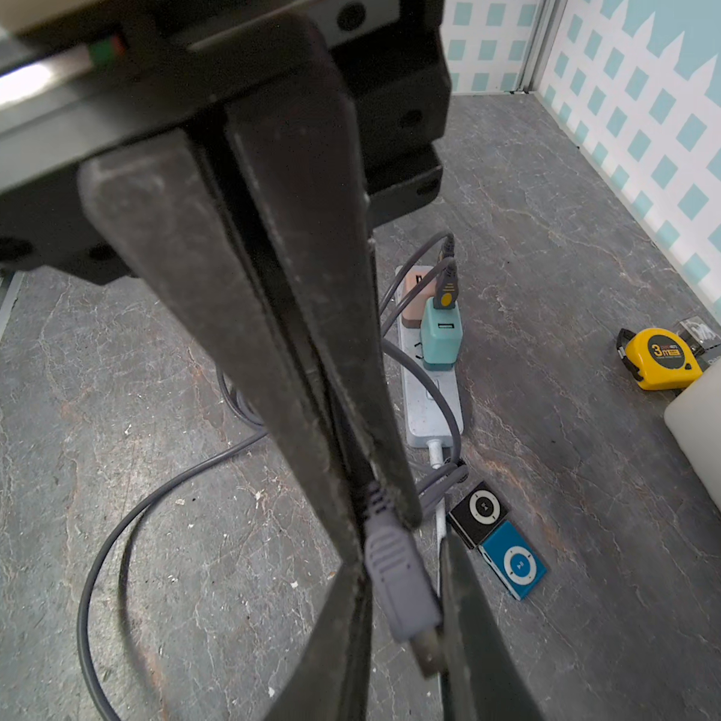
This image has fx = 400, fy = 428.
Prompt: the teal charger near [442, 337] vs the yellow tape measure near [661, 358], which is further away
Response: yellow tape measure

